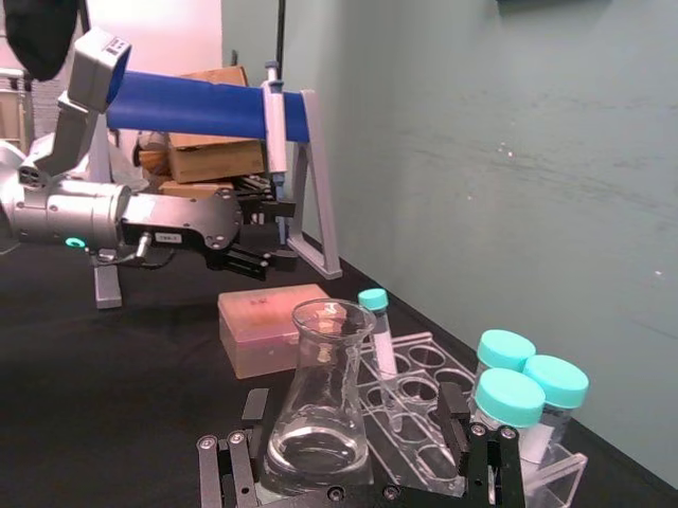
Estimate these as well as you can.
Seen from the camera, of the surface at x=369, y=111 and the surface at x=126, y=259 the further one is the surface at x=369, y=111.
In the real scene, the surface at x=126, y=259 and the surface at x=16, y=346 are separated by 177 mm, point to point.
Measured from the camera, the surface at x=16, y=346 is 410 mm away.
